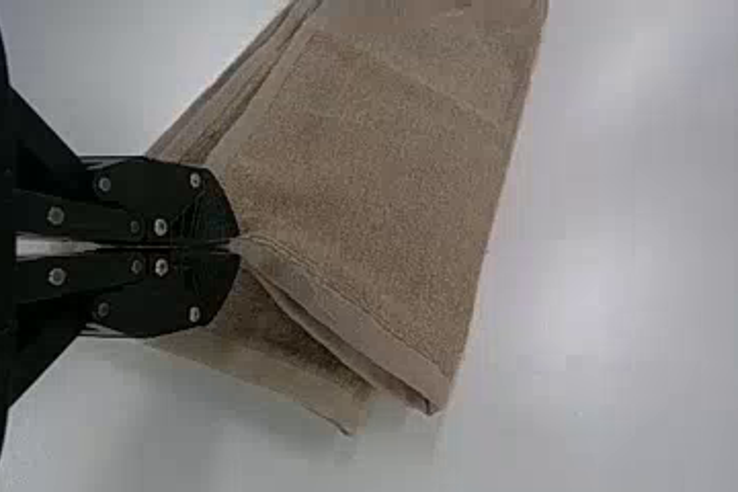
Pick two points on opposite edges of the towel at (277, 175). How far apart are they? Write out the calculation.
True size ~ 19.9 cm
Endpoints: (154, 145), (491, 227)
Size in pixels = sqrt((491 - 154)**2 + (227 - 145)**2) = 347 px
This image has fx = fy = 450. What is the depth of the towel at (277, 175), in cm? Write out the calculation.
Depth = focal length * true size / size in pixels = 450 * 19.9 / 347 = 25.8 cm
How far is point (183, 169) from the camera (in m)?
0.16
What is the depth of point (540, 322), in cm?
28.9
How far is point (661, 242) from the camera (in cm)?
36.3
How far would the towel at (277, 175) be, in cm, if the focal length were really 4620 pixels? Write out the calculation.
Depth = focal length * true size / size in pixels = 4620 * 19.9 / 347 = 265.0 cm
